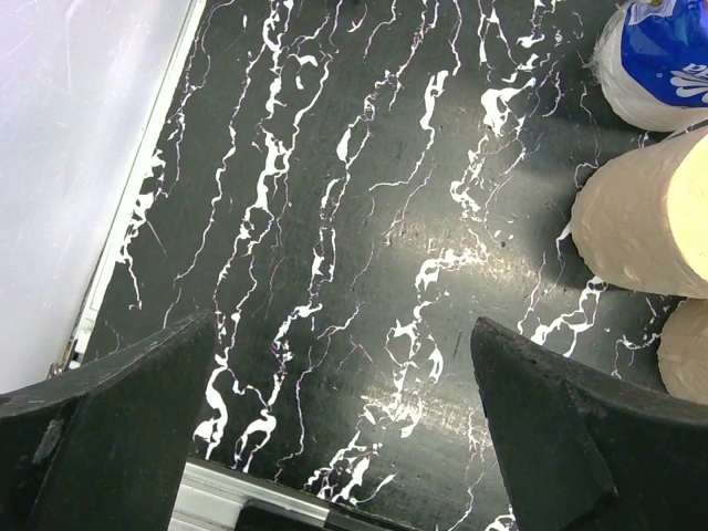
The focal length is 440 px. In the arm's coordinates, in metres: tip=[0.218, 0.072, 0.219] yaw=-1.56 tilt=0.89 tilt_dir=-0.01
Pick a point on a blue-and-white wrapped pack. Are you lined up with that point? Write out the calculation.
Blue-and-white wrapped pack: pixel (653, 55)
Going straight down, the gripper lands at: (337, 296)
Gap right in the image: about 0.207 m
Gap up in the image: about 0.163 m
Image right, in the arm's axes = (cos(yaw), sin(yaw)) = (cos(-1.56), sin(-1.56)) = (0.011, -1.000)
Image up, in the arm's axes = (-sin(yaw), cos(yaw)) = (1.000, 0.011)
Move = gap right * image right + gap up * image up = 0.207 * (0.011, -1.000) + 0.163 * (1.000, 0.011) = (0.165, -0.205) m
Goal = tip + move = (0.218, 0.072) + (0.165, -0.205) = (0.383, -0.133) m
Length of the move = sqrt(0.165^2 + (-0.205)^2) = 0.263 m
Lined up (within 0.02 m)? 0.263 >= 0.02, so no
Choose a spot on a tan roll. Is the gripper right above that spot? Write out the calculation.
Tan roll: pixel (653, 221)
Going straight down, the gripper lands at: (337, 296)
Gap right in the image: about 0.192 m
Gap up in the image: about 0.050 m
Image right, in the arm's axes = (cos(yaw), sin(yaw)) = (cos(-1.56), sin(-1.56)) = (0.011, -1.000)
Image up, in the arm's axes = (-sin(yaw), cos(yaw)) = (1.000, 0.011)
Move = gap right * image right + gap up * image up = 0.192 * (0.011, -1.000) + 0.050 * (1.000, 0.011) = (0.052, -0.191) m
Goal = tip + move = (0.218, 0.072) + (0.052, -0.191) = (0.270, -0.119) m
Length of the move = sqrt(0.052^2 + (-0.191)^2) = 0.198 m
Lined up (within 0.02 m)? 0.198 >= 0.02, so no
